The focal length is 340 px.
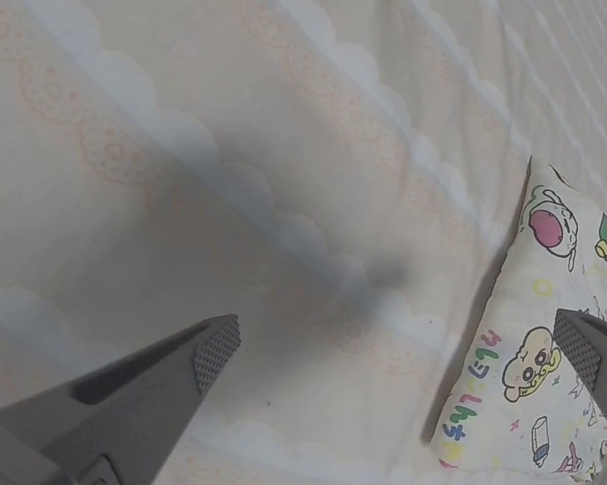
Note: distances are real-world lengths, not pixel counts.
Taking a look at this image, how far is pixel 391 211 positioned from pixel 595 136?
1.043ft

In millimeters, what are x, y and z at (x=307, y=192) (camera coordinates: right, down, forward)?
(1, -20, 136)

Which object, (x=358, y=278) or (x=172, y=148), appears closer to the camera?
(x=172, y=148)

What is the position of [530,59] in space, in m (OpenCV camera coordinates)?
(0.186, -0.148, 0.208)

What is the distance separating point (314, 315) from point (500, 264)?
13.1cm

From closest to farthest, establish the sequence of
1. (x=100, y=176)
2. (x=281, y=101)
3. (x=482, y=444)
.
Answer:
(x=100, y=176), (x=281, y=101), (x=482, y=444)

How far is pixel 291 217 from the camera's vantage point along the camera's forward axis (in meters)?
0.134

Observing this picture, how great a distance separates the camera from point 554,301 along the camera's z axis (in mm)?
163

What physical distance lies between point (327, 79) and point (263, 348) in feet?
0.369

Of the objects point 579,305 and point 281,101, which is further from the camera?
point 579,305

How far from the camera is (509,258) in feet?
0.577

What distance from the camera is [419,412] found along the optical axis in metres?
0.167

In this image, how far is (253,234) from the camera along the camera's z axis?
0.129 meters

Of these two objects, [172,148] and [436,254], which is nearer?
[172,148]

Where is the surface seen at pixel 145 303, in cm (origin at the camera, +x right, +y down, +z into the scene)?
(-5.3, 2.2, 11.5)

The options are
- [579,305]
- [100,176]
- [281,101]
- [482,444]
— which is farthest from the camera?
[579,305]

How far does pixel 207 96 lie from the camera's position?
0.383 ft

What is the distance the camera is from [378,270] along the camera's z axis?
0.153m

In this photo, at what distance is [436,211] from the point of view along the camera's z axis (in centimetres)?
16.7

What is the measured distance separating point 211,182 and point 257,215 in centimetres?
2.1

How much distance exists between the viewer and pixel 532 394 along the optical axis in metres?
0.162

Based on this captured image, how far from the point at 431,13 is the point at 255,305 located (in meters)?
0.184

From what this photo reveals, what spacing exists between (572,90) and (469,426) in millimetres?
324
